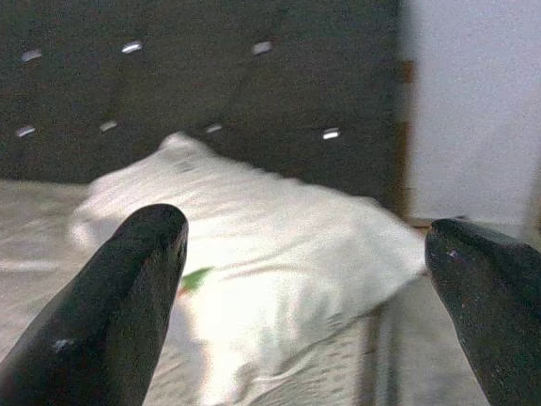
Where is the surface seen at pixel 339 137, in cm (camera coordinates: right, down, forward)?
(15.4, -14.6, 85.1)

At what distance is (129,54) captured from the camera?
0.86m

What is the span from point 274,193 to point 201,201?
0.379 feet

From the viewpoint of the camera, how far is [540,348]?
6.1 cm

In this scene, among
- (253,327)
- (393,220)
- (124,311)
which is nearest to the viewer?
(124,311)

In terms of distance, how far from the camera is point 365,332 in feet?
1.83

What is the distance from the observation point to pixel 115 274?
0.07 meters

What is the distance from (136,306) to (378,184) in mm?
856

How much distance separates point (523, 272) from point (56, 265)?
86.0cm

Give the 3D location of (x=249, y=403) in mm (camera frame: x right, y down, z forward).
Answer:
(-26, 245, 467)

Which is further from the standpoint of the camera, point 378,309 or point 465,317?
point 378,309

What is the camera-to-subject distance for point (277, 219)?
55.0 cm

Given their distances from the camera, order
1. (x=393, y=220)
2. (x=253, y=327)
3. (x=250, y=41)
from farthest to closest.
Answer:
(x=250, y=41), (x=393, y=220), (x=253, y=327)

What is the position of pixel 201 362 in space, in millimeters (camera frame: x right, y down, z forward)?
(-84, 194, 469)

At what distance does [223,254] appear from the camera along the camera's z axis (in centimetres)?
51.6

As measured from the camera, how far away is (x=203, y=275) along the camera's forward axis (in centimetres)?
50.3

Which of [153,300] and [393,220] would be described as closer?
[153,300]

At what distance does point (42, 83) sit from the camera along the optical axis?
0.94 metres

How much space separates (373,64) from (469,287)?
2.523 ft

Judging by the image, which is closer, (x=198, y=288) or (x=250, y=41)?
(x=198, y=288)

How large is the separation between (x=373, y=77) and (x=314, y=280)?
48.6 centimetres

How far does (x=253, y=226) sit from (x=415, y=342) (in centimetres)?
68.6

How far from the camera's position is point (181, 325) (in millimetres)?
503
